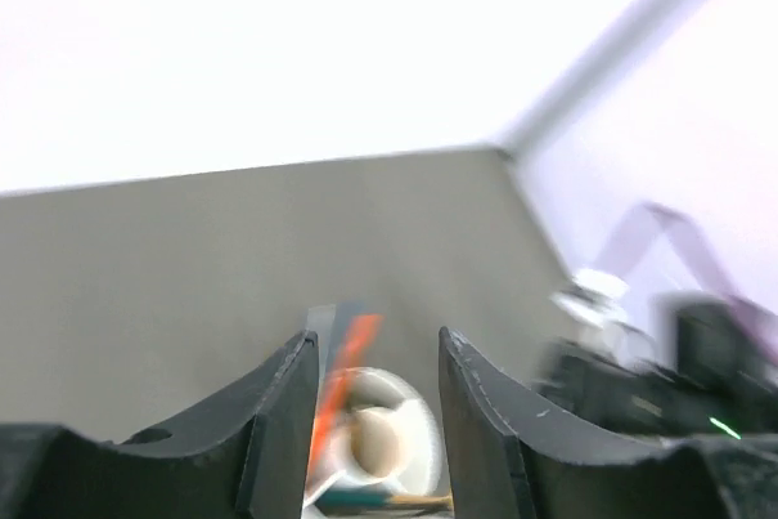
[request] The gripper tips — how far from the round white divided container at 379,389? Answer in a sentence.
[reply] The round white divided container at 379,389 lies roughly 373 millimeters from the fingertips.
